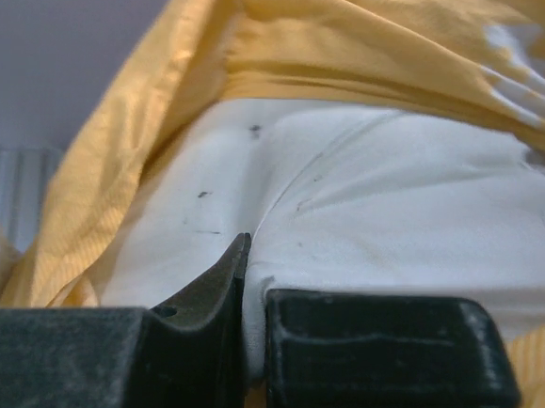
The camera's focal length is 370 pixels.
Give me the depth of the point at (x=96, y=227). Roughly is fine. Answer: Around 0.17 m.
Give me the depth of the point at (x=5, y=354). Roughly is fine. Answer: Around 0.03 m.
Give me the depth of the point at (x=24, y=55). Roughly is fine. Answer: Around 0.44 m.
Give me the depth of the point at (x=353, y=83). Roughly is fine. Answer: Around 0.18 m.
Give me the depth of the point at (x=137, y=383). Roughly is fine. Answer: Around 0.03 m.
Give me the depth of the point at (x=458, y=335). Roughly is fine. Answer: Around 0.04 m.
